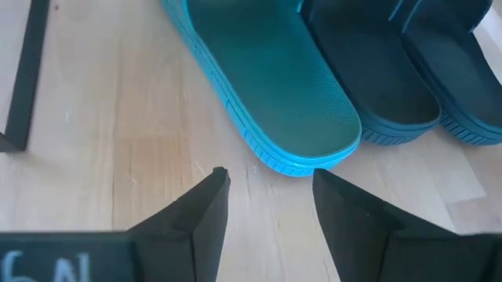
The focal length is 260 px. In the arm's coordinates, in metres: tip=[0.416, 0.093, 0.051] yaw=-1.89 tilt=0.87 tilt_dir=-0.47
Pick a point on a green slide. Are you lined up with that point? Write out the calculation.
Green slide: pixel (283, 86)
Where the gripper would land if it went straight down: (249, 217)
Offset right in the picture ≈ 0.017 m
Offset up in the picture ≈ 0.080 m
Picture right, in the arm's axes = (cos(yaw), sin(yaw)) = (cos(-1.89), sin(-1.89)) = (-0.314, -0.949)
Picture up, in the arm's axes = (-sin(yaw), cos(yaw)) = (0.949, -0.314)
Move = offset right × picture right + offset up × picture up = 0.017 × (-0.314, -0.949) + 0.080 × (0.949, -0.314) = (0.071, -0.041) m
New position = tip + move = (0.416, 0.093) + (0.071, -0.041) = (0.487, 0.052) m
Distance to move = √(0.071² + (-0.041)²) = 0.082 m
Lined up (within 0.02 m)? 0.082 ≥ 0.02, so no
